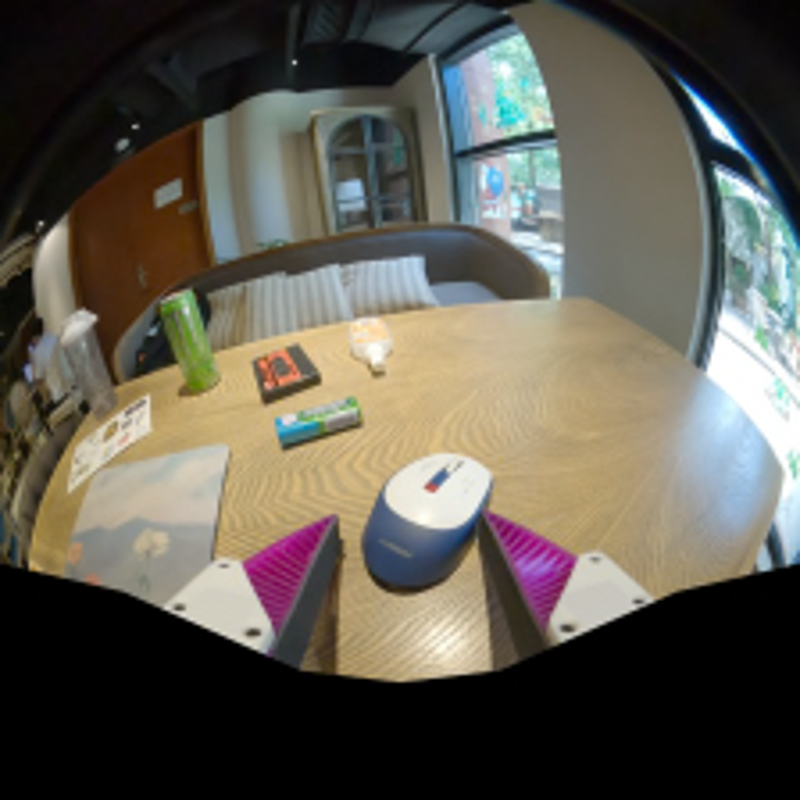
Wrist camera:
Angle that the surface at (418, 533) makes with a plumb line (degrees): 65
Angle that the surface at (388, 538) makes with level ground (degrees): 38
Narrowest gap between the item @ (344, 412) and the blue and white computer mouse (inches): 4.1
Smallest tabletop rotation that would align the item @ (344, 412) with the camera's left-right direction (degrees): 22
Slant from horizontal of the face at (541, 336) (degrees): 0
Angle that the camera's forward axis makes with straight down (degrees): 55
